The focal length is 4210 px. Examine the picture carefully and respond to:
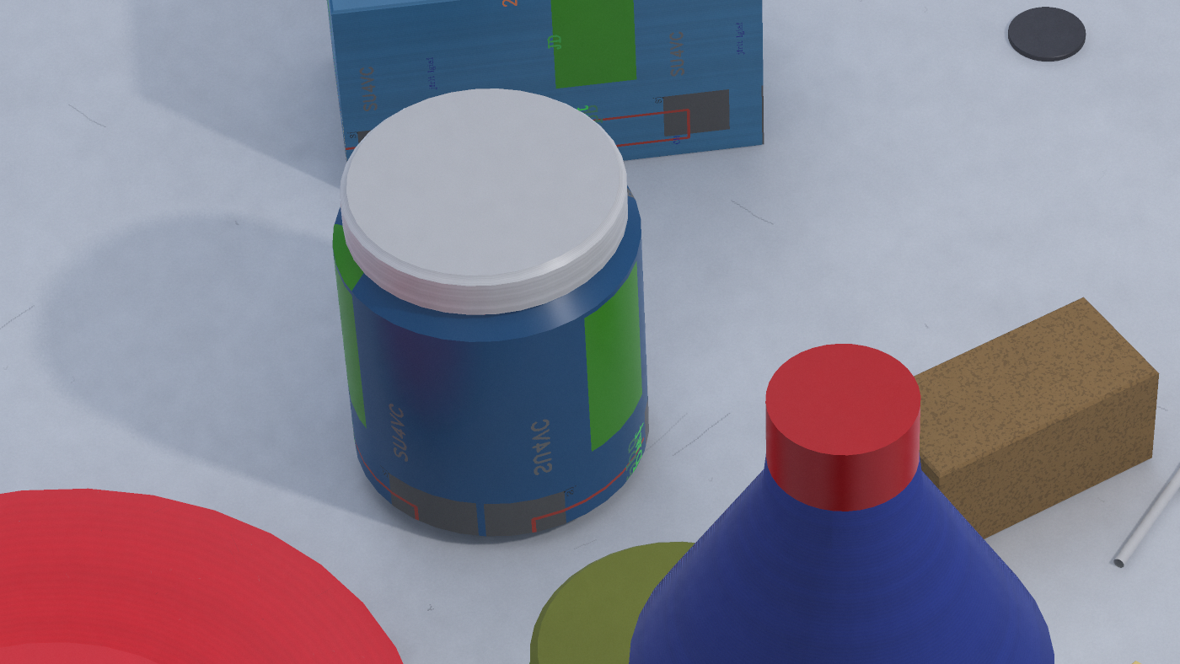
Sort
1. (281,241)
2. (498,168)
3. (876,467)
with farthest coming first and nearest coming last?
(281,241) → (498,168) → (876,467)

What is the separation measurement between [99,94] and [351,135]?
0.102 meters

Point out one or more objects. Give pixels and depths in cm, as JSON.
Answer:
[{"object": "box", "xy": [1036, 416], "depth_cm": 118.6}, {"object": "jar", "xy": [492, 312], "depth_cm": 114.4}]

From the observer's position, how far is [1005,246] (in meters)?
1.288

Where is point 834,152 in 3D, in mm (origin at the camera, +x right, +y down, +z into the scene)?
(77, -56, 1320)

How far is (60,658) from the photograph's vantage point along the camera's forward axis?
1.180 meters

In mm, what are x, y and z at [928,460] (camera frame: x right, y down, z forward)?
(94, 36, 1176)

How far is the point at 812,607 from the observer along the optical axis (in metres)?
0.826

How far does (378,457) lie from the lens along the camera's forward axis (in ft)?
3.952

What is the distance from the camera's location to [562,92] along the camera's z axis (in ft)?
4.254

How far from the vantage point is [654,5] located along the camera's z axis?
50.26 inches

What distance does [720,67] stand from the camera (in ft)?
4.258

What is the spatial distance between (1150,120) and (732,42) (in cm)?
13.9

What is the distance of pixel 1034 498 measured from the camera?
47.37 inches

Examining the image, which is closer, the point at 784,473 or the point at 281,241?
the point at 784,473

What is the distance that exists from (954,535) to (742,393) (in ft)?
1.347

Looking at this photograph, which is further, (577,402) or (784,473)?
(577,402)

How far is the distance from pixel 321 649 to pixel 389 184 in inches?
5.12
